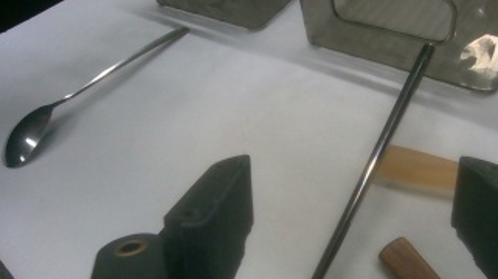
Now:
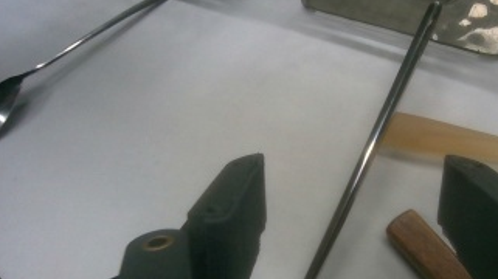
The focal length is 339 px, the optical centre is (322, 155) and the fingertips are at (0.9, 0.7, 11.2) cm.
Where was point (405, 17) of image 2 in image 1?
[402, 55]
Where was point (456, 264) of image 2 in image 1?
out of view
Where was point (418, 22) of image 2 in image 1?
[413, 60]
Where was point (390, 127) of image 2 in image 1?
[384, 159]
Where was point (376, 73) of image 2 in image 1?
[374, 106]
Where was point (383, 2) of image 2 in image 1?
[382, 41]
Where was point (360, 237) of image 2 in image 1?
[355, 261]
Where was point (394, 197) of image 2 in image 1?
[388, 224]
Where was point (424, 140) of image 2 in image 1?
[416, 171]
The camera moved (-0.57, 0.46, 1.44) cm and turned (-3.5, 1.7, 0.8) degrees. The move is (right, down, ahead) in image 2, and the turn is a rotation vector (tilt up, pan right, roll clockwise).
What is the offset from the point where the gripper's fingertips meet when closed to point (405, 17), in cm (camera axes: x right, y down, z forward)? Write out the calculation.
In image 1: (402, 55)
Lens distortion: small
With the camera's turn undone = (402, 55) rotated by (3.5, -1.7, -0.8) degrees = (391, 32)
Shift in y = 32 - 17 = 15 px
Pixels from centre = 32 - 155 = -123 px
Depth = (focal length * move down - pixels from centre * move ahead) / shift = (339 * 0.46 - (-123) * 1.44) / 15 = (155.94 - (-177.12)) / 15 = 333.06 / 15 = 22.2 cm
Right of the camera = (x - centre x) * depth / focal length = (405 - 322) * 22.2 / 339 = 5.4 cm
Down from the camera = (y - centre y) * depth / focal length = (17 - 155) * 22.2 / 339 = -9.0 cm
From the fingertips = (right, down, depth) - fingertips = (5.4, -9.0, 22.2) - (0.9, 0.7, 11.2) = (4.5, -9.7, 11.0) cm
If I closed now, would that point be between the fingertips? no
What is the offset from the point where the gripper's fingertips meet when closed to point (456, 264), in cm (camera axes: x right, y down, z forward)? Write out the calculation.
In image 1: out of view, so can't triangulate
Depth by eye: about 13.4 cm
Right of the camera = (x - centre x) * depth / focal length = (456 - 322) * 13.4 / 339 = 5.3 cm
Down from the camera = (y - centre y) * depth / focal length = (264 - 155) * 13.4 / 339 = 4.3 cm
From the fingertips = (right, down, depth) - fingertips = (5.3, 4.3, 13.4) - (0.9, 0.7, 11.2) = (4.4, 3.6, 2.2) cm
If I closed now, would that point be between the fingertips? no
